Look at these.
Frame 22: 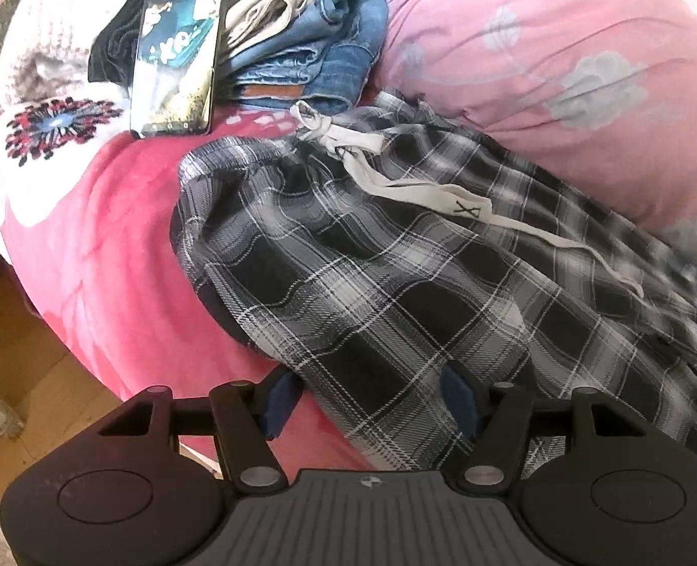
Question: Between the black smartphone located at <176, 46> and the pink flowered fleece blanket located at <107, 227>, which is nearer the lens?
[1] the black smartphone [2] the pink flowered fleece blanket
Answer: 2

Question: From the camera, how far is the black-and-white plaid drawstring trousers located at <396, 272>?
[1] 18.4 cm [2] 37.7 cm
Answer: 1

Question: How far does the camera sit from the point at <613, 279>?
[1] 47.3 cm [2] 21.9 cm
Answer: 2

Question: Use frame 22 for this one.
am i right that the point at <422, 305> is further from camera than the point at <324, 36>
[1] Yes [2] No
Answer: 2

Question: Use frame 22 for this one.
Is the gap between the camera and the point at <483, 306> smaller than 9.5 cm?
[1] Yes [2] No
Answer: 2

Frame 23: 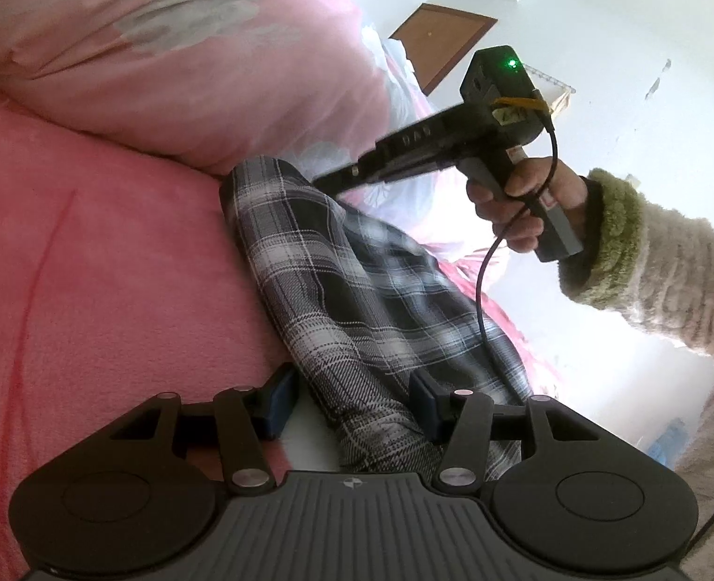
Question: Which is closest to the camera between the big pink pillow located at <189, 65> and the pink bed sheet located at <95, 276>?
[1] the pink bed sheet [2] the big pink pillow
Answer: 1

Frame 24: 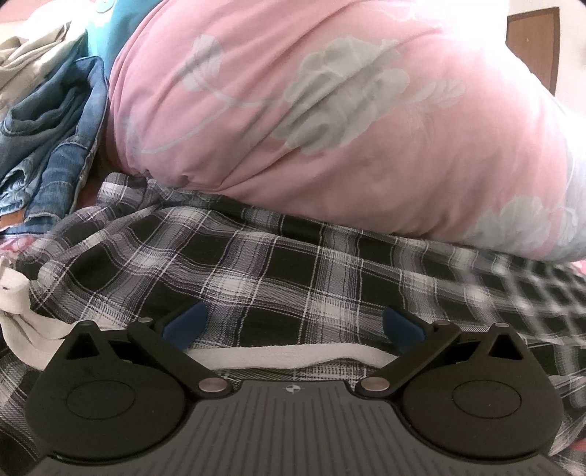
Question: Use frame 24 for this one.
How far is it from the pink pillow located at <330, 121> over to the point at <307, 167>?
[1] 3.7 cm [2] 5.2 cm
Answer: 1

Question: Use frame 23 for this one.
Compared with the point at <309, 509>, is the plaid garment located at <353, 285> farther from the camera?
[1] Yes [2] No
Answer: 1

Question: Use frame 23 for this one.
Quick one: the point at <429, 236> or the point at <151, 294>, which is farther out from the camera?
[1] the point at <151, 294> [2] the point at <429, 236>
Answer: 2

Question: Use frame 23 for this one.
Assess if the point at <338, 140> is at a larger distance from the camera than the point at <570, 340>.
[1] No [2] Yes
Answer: 1

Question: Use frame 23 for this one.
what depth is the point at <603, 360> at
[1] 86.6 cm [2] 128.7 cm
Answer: 2

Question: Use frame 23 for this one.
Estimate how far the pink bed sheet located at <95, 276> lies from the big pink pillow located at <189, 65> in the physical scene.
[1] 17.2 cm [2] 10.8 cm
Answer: 1

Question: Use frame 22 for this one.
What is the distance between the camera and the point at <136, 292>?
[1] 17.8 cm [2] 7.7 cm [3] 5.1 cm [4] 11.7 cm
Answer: 1

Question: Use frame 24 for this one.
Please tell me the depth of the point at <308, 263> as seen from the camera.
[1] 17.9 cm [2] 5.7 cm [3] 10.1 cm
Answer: 1

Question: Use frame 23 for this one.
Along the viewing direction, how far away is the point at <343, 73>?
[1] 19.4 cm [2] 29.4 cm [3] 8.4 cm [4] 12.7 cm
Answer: 2

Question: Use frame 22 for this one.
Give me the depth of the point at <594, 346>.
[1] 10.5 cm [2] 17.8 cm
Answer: 2

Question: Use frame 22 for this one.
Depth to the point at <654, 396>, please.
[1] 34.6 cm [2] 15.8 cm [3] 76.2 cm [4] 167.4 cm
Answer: 2

